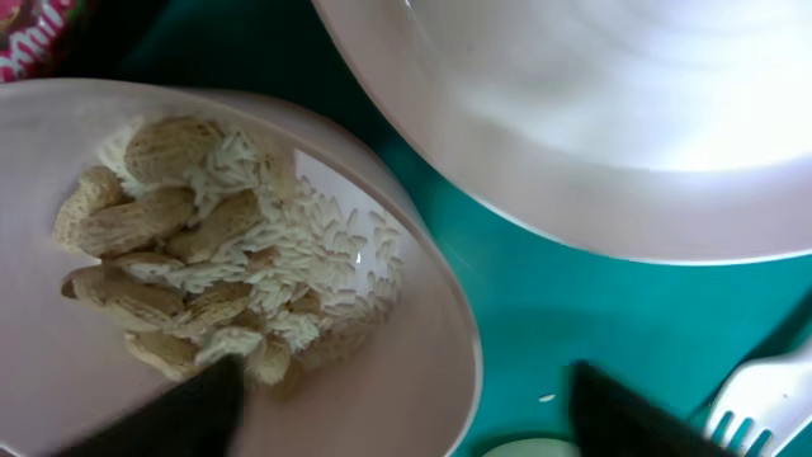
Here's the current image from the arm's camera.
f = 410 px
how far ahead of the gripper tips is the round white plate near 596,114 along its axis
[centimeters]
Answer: 2.9 cm
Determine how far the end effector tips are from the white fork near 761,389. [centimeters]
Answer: 13.8 cm
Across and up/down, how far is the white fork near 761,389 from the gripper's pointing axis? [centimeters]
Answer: right by 12.7 cm, down by 4.2 cm
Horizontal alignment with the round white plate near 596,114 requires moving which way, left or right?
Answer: right
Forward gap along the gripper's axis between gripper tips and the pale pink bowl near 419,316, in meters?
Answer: 0.023 m
